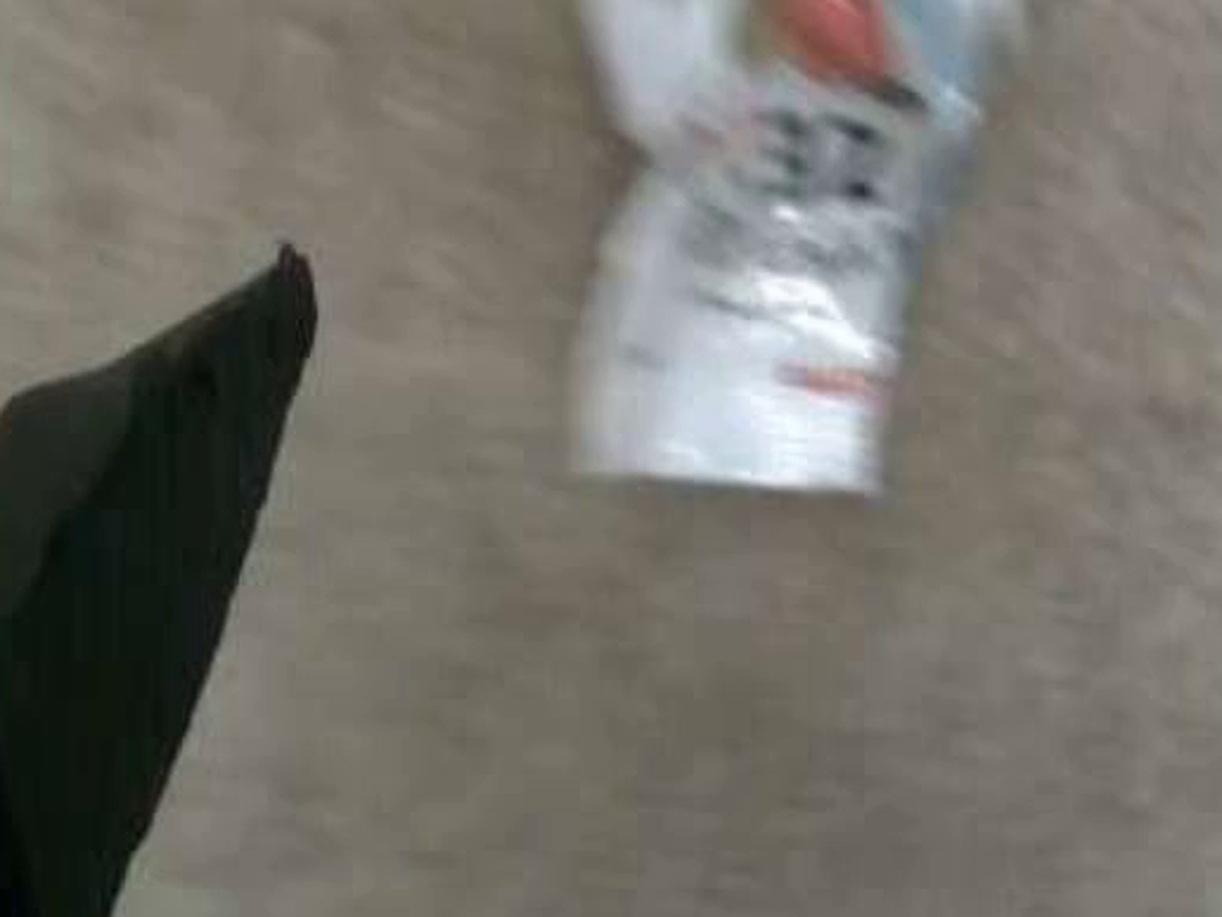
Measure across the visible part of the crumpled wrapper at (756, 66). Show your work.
Physical span ≈ 6.4 cm
Edges: (595, 63), (998, 72)
Span in pixels = √((998 - 595)² + (72 - 63)²) = 403 px
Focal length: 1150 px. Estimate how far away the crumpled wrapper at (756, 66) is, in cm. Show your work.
Depth = focal length × physical span / span in pixels = 1150 × 6.4 / 403 = 18.3 cm
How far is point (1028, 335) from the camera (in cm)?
18.1
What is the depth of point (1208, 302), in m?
0.18
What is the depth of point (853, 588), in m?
0.18
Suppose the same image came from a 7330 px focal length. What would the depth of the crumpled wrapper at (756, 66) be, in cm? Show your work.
Depth = focal length × physical span / span in pixels = 7330 × 6.4 / 403 = 116.4 cm
